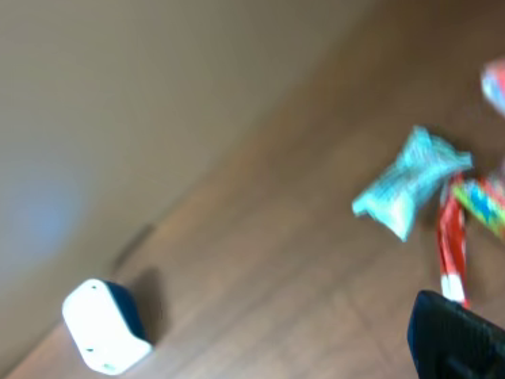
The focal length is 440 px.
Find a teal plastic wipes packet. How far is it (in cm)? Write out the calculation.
Position in the image: (428, 161)
Edge pixels: (380, 222), (446, 142)
Size in pixels = √((446 − 380)² + (222 − 142)²) = 104 px
Physical size ≈ 12.0 cm
Distance = focal length × physical size ÷ size in pixels = 440 × 12.0 ÷ 104 = 50.8 cm
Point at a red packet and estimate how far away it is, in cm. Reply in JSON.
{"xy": [450, 224], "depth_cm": 47.9}
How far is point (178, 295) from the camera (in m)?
0.680
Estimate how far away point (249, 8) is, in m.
0.600
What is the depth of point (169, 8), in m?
0.549
